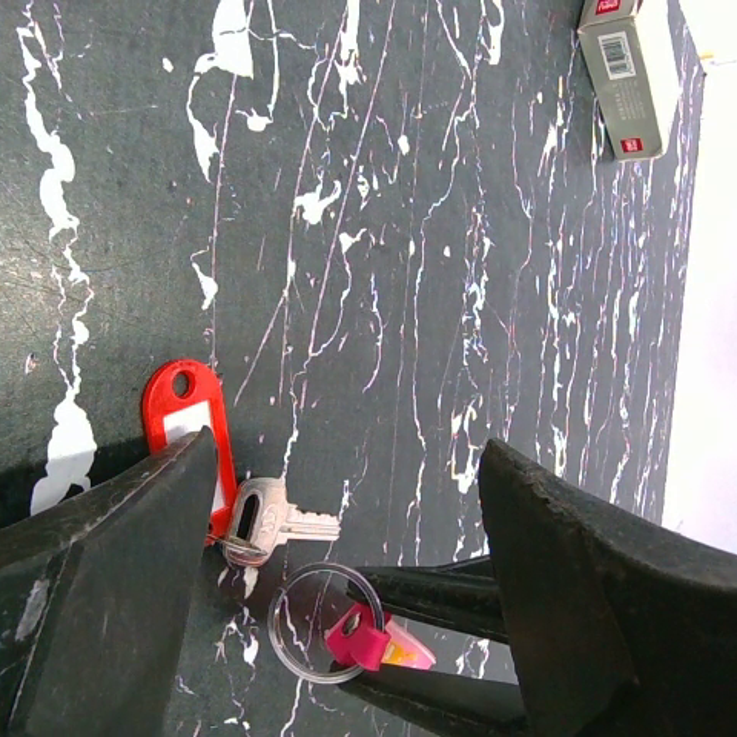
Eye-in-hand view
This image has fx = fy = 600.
Operator: Panning which way, right or left, would carry the red tag at pixel [181, 398] out of view before it ever reaches the centre? Format: JSON
Robot: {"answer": "right"}
Operator: Is the red tag at pixel [181, 398] closer to the image's left edge than to its right edge? Format: JSON
Robot: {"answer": "yes"}
